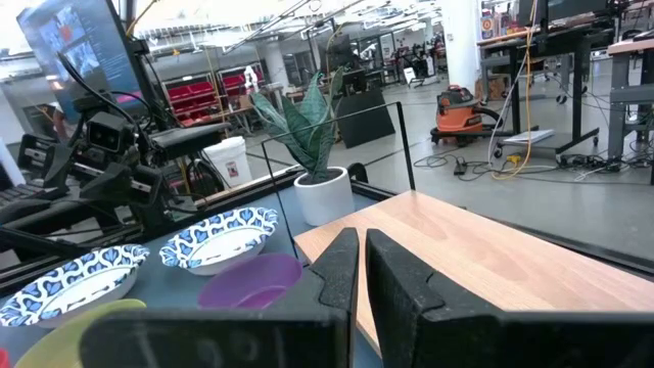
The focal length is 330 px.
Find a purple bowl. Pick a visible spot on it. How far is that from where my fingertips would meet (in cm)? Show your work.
Where the fingertips would meet: pixel (360, 243), depth ≈ 10.9 cm
Purple bowl: pixel (255, 281), depth ≈ 41.6 cm
Ahead = object depth - fingertip depth = 41.6 - 10.9 = 30.7 cm
Right of the fingertips ≈ -10.1 cm
Down from the fingertips ≈ 10.0 cm
Distance = sqrt(ahead^2 + right^2 + down^2) = sqrt(30.7^2 + (-10.1)^2 + 10.0^2) = 33.8 cm
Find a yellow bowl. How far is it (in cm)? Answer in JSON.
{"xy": [53, 353], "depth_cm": 36.6}
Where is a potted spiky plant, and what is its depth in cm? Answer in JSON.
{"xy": [323, 189], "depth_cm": 54.0}
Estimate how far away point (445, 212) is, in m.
0.396
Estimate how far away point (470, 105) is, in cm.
259.6
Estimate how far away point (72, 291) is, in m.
0.508
